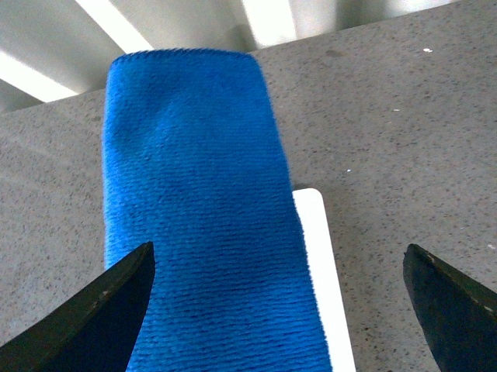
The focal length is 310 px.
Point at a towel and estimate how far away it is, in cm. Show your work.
Location: (197, 185)
Edge pixels: (105, 238), (292, 199)
Span in pixels = √((292 - 105)² + (238 - 199)²) = 191 px
True span ≈ 8.6 cm
Depth = focal length · true span / span in pixels = 310 · 8.6 / 191 = 14.0 cm
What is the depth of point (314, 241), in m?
0.274
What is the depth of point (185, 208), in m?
0.135
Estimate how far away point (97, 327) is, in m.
0.068
